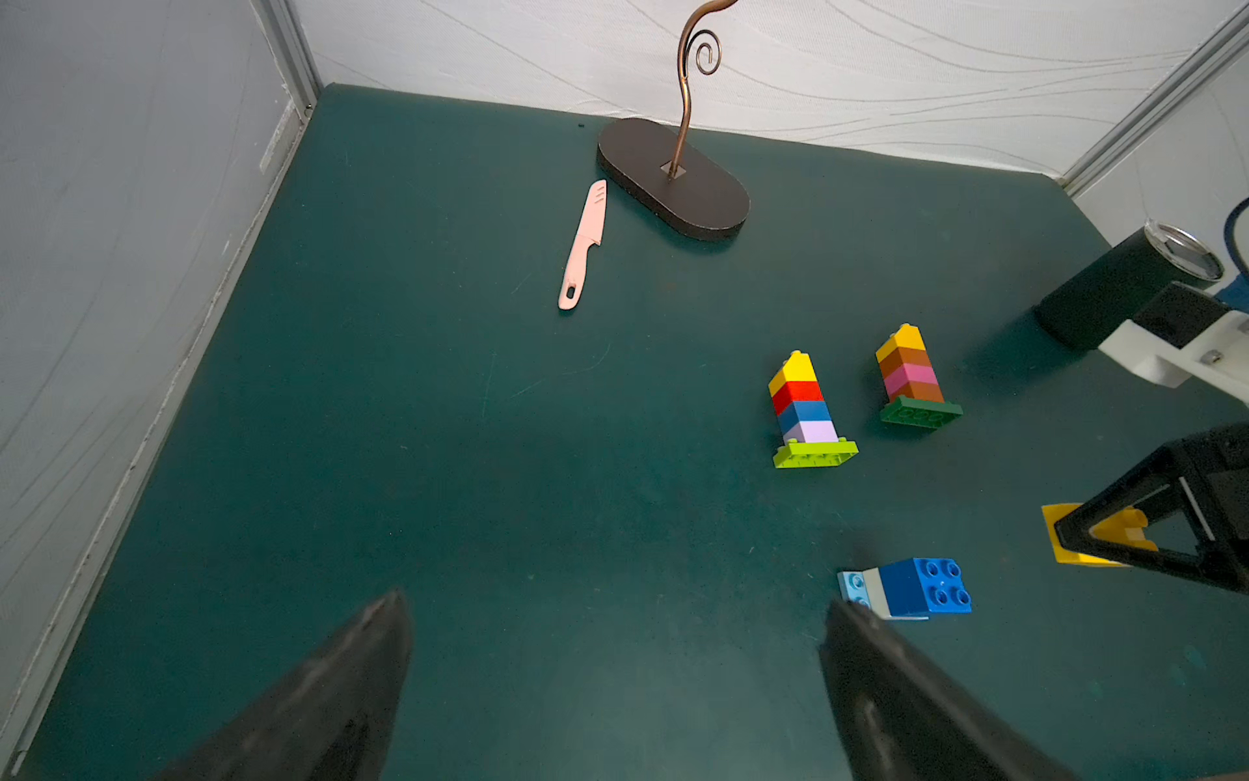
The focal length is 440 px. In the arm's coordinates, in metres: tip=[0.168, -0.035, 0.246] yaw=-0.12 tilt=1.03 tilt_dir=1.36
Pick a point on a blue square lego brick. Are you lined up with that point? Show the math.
Blue square lego brick: at (921, 584)
Spot straight below the gripper: (565, 654)
Error right in the picture ≈ 0.234 m
Error up in the picture ≈ 0.036 m
Picture right, in the arm's axes = (cos(yaw), sin(yaw)) = (cos(-0.12), sin(-0.12)) = (0.993, -0.120)
Picture up, in the arm's axes = (-sin(yaw), cos(yaw)) = (0.120, 0.993)
Move = error right * picture right + error up * picture up = 0.234 * (0.993, -0.120) + 0.036 * (0.120, 0.993) = (0.237, 0.008) m
Goal = tip + move = (0.168, -0.035) + (0.237, 0.008) = (0.405, -0.027) m
Distance to move = sqrt(0.237^2 + 0.008^2) = 0.237 m
Lined up (within 0.02 m)? 0.237 >= 0.02, so no
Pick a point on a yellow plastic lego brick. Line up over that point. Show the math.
Yellow plastic lego brick: at (795, 372)
Spot straight below the gripper: (565, 654)
Error right in the picture ≈ 0.199 m
Error up in the picture ≈ 0.210 m
Picture right, in the arm's axes = (cos(yaw), sin(yaw)) = (cos(-0.12), sin(-0.12)) = (0.993, -0.120)
Picture up, in the arm's axes = (-sin(yaw), cos(yaw)) = (0.120, 0.993)
Move = error right * picture right + error up * picture up = 0.199 * (0.993, -0.120) + 0.210 * (0.120, 0.993) = (0.223, 0.185) m
Goal = tip + move = (0.168, -0.035) + (0.223, 0.185) = (0.391, 0.150) m
Distance to move = sqrt(0.223^2 + 0.185^2) = 0.290 m
Already lined up (within 0.02 m)? 0.290 >= 0.02, so no
